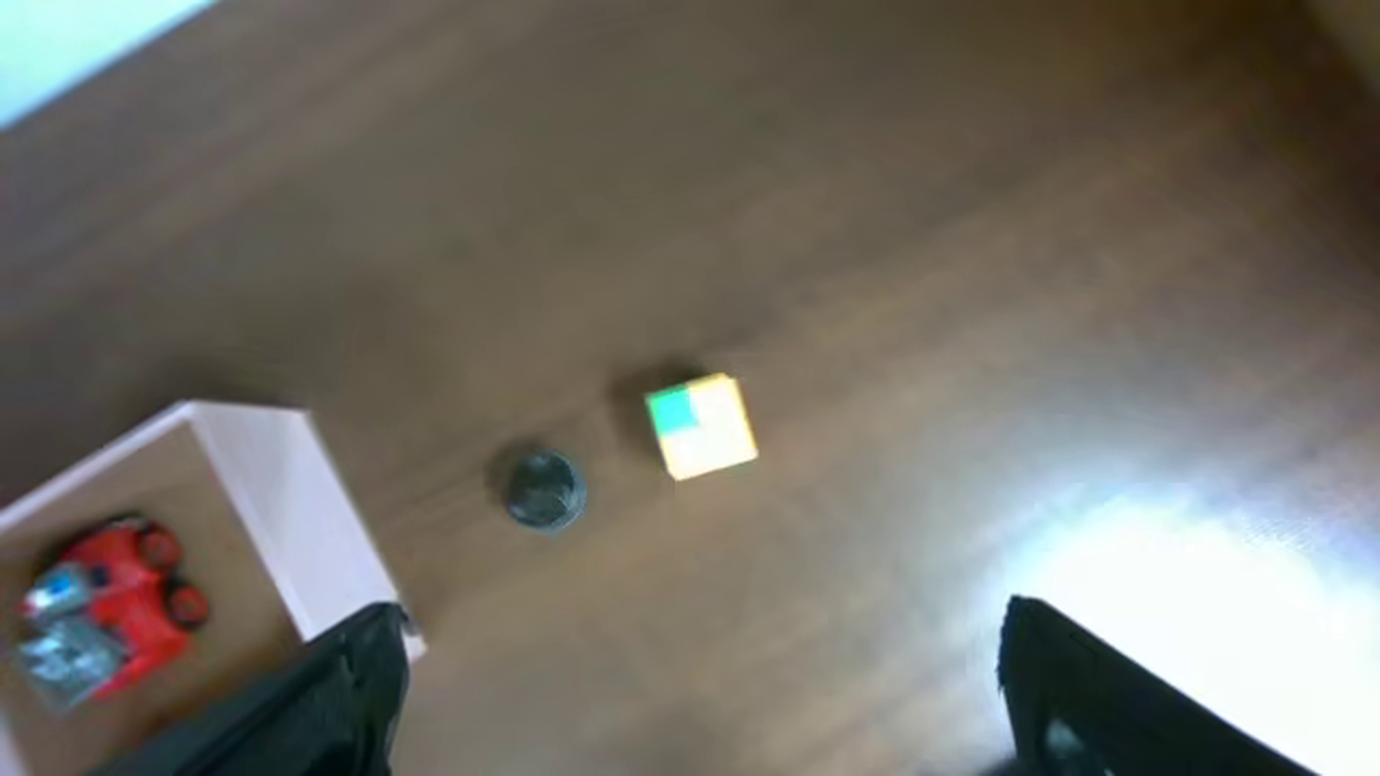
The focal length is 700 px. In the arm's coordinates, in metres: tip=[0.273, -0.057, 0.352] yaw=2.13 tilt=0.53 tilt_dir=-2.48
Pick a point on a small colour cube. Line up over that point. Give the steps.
Small colour cube: at (697, 410)
Going straight down, the gripper lands at: (718, 493)
Gap right in the image ≈ -0.012 m
Gap up in the image ≈ 0.051 m
Image right, in the arm's axes = (cos(yaw), sin(yaw)) = (cos(2.13), sin(2.13)) = (-0.531, 0.848)
Image up, in the arm's axes = (-sin(yaw), cos(yaw)) = (-0.848, -0.531)
Move = gap right × image right + gap up × image up = -0.012 × (-0.531, 0.848) + 0.051 × (-0.848, -0.531) = (-0.037, -0.037) m
Goal = tip + move = (0.273, -0.057) + (-0.037, -0.037) = (0.236, -0.094) m
Distance to move = √((-0.037)² + (-0.037)²) = 0.052 m
Lined up before moving (within 0.02 m)? 0.052 ≥ 0.02, so no
